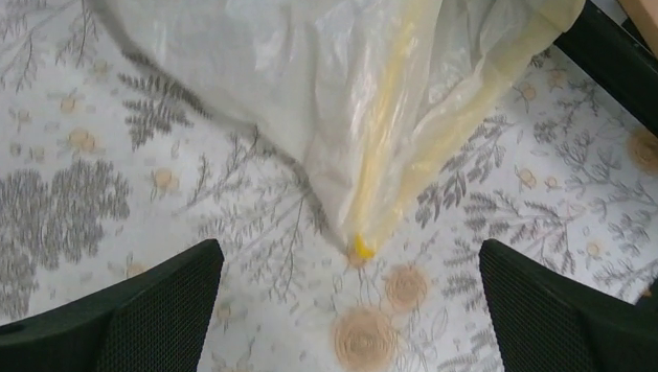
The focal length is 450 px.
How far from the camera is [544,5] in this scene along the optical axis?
31.3cm

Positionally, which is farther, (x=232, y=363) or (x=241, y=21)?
(x=232, y=363)

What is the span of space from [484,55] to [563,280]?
0.257 meters

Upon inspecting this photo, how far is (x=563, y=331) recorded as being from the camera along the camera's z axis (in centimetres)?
8.8

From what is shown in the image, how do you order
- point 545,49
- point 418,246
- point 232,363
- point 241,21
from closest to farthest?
1. point 241,21
2. point 232,363
3. point 418,246
4. point 545,49

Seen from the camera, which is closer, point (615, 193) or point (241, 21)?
point (241, 21)

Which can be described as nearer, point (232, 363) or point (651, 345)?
point (651, 345)

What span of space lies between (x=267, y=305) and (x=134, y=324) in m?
0.191

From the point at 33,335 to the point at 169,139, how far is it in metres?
0.243

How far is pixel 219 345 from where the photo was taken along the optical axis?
27.2 cm

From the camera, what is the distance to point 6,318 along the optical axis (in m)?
0.267

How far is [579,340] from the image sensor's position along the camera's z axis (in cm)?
8.1

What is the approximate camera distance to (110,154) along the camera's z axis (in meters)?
0.296

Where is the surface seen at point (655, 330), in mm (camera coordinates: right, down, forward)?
(52, 23, 68)

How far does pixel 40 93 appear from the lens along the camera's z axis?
0.991 feet

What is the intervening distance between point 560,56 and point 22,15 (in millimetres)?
389

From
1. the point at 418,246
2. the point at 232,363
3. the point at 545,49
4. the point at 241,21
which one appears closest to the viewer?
the point at 241,21

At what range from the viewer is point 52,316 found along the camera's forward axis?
8.6cm

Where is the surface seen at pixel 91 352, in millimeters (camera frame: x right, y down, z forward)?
(-40, 28, 79)

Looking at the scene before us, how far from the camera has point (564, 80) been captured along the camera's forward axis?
33.6 cm

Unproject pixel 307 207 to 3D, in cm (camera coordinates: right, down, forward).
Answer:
(-1.4, 1.4, 29.6)

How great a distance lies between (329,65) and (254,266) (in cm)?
13.2

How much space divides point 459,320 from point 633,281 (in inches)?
5.19
